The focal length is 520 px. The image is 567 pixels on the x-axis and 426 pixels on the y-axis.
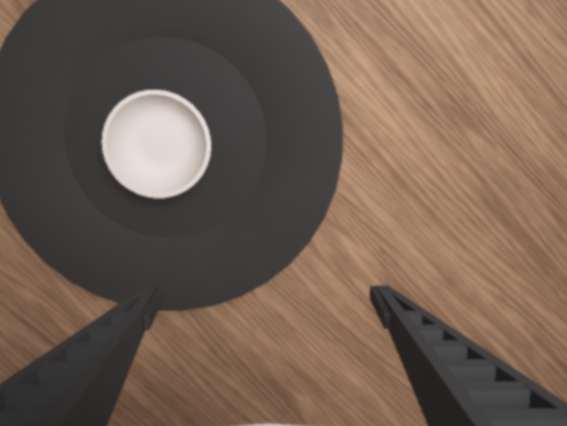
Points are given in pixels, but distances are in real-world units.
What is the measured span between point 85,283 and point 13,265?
65 mm

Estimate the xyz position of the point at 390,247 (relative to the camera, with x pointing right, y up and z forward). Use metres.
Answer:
(0.083, -0.026, 0.414)

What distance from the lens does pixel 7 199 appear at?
38.5 cm

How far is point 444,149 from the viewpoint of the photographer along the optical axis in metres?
0.391

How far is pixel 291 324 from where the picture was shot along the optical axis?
0.432 metres

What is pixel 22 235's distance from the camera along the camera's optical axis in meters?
0.393

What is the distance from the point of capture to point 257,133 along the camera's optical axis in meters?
0.382

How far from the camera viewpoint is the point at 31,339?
43.5cm

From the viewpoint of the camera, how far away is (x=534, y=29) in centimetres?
36.6

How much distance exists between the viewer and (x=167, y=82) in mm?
370

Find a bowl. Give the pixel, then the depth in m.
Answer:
(155, 143), 0.380 m

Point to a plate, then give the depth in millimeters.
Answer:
[196,57], 365 millimeters

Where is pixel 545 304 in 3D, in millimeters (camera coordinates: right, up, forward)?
(207, -71, 429)
